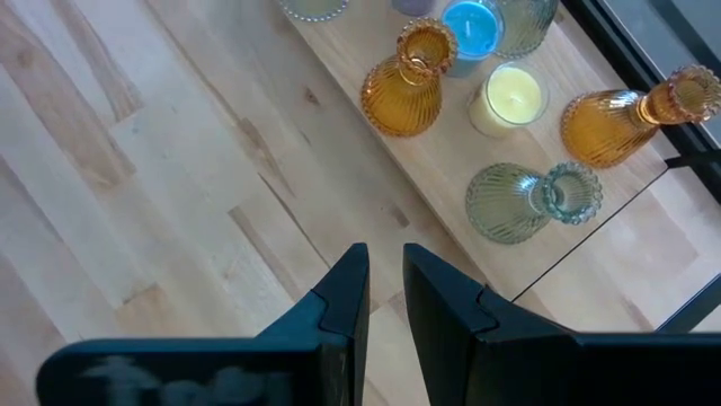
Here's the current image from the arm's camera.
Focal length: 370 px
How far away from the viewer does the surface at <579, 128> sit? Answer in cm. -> Depth: 31.0 cm.
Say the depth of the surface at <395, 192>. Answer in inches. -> That's 13.9 in.
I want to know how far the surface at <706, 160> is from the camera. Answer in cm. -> Roughly 29.5 cm from the viewpoint.
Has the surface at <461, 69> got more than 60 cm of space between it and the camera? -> no
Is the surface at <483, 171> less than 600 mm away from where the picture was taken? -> yes
